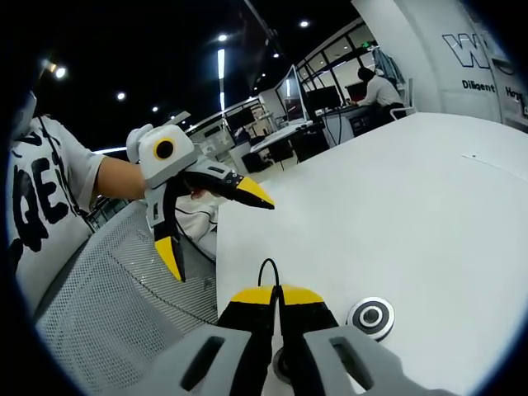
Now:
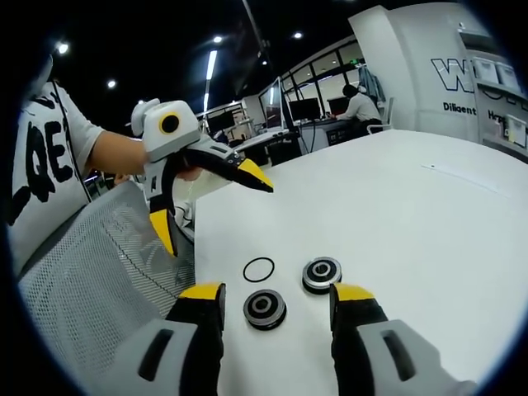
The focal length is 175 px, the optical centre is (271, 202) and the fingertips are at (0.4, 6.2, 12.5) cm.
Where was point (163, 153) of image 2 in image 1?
[162, 178]
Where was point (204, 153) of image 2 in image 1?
[202, 175]
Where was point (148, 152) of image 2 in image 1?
[146, 179]
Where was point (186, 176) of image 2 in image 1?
[193, 195]
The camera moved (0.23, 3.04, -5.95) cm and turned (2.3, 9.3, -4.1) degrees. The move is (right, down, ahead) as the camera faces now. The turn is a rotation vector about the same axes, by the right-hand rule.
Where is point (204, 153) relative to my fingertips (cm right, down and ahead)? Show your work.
Same point in image 1: (202, 175)
Lens distortion: too large to triangulate
Depth ≈ 20.1 cm
Right of the camera ≈ -8.5 cm
Down from the camera ≈ -6.0 cm
From the fingertips = (right, down, depth) − fingertips = (-8.5, -6.0, 20.1) − (0.4, 6.2, 12.5) = (-8.9, -12.2, 7.6) cm
Between the fingers? no
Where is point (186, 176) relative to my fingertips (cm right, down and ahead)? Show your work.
Same point in image 1: (193, 195)
Lens distortion: too large to triangulate
Depth ≈ 23.6 cm
Right of the camera ≈ -12.6 cm
Down from the camera ≈ -3.7 cm
From the fingertips = (right, down, depth) − fingertips = (-12.6, -3.7, 23.6) − (0.4, 6.2, 12.5) = (-13.0, -9.9, 11.1) cm
Between the fingers? no
